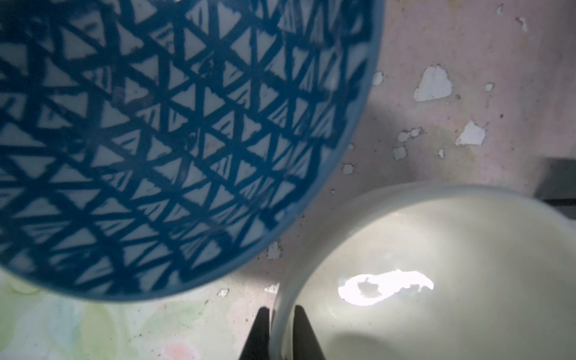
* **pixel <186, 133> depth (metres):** 0.09
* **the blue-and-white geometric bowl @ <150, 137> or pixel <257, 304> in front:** blue-and-white geometric bowl @ <150, 137>
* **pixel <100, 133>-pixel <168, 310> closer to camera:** pixel <100, 133>
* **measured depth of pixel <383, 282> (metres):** 0.12
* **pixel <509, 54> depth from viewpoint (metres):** 0.12
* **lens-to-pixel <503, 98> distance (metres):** 0.12
